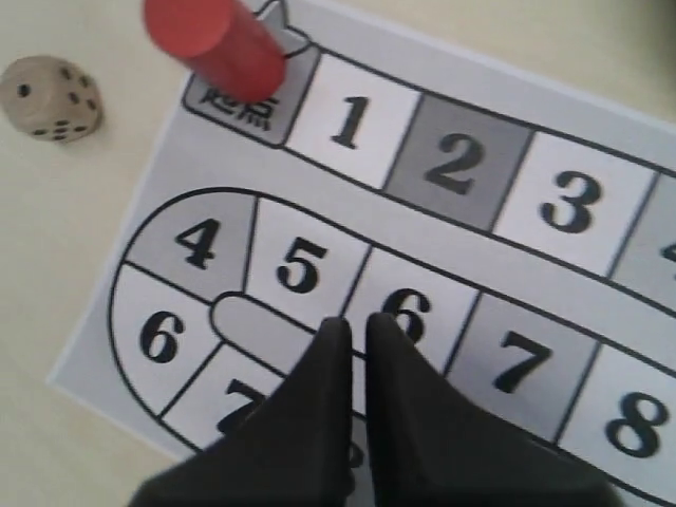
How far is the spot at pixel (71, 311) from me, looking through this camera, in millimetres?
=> About 242 millimetres.
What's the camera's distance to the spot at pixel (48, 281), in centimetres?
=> Its depth is about 24.4 centimetres.
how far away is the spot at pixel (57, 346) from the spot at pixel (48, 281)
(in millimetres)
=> Around 31 millimetres.
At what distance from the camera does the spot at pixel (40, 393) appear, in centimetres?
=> I'd estimate 24.3 centimetres.
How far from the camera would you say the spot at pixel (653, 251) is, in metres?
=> The spot at pixel (653, 251) sits about 0.197 metres away.
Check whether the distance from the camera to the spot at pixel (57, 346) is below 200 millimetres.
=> No.
